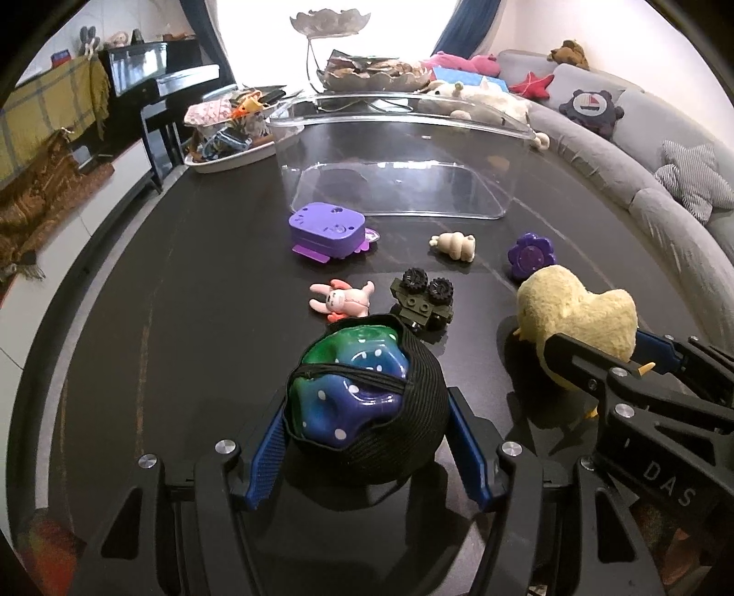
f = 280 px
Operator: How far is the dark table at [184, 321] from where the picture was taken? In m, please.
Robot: Looks like 0.176 meters.
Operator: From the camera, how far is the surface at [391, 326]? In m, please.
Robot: Looks like 0.103 meters.
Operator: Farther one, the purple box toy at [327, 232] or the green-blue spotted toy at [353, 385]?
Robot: It's the purple box toy.
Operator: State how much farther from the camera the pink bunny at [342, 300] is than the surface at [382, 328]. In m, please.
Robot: 0.066 meters, approximately.
